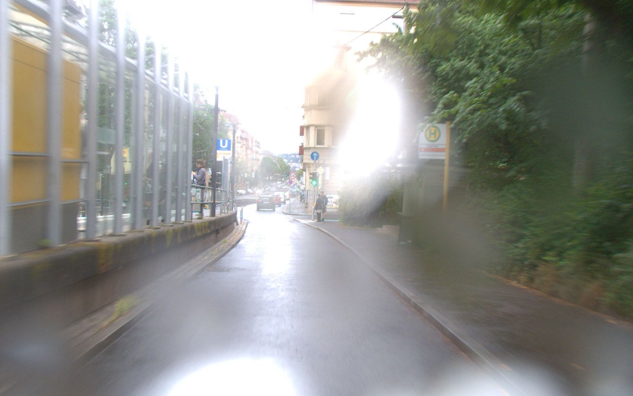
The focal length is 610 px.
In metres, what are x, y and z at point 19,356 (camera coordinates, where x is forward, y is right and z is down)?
(5.33, -2.62, 1.33)

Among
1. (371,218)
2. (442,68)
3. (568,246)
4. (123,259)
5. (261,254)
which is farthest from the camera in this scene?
(371,218)

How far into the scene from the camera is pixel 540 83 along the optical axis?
16442 mm

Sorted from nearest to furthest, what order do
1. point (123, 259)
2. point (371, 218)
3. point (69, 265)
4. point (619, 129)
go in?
point (69, 265) < point (123, 259) < point (619, 129) < point (371, 218)

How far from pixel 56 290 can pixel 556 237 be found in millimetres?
7827

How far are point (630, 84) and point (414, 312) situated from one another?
4472mm

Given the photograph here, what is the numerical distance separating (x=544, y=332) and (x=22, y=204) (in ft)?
18.4

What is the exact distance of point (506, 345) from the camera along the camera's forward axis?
6.11 metres

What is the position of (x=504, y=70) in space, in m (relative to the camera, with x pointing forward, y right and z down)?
(16.97, 5.19, -3.36)

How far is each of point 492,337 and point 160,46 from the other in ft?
25.6

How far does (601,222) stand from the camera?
9.28m

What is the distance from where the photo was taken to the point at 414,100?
17133 millimetres

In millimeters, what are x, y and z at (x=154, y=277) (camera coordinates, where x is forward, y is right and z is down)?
(10762, -2874, 1340)

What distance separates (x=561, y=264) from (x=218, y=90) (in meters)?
12.9

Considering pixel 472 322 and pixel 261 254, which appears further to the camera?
pixel 261 254

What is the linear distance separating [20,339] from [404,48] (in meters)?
5.92

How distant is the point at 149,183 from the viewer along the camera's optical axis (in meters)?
11.2

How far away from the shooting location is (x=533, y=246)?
10997 mm

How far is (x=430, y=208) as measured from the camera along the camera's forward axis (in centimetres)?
2145

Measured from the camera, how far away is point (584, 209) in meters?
10.3

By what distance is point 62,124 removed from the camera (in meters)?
6.49

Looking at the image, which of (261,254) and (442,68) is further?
(261,254)

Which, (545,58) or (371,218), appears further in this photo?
(371,218)
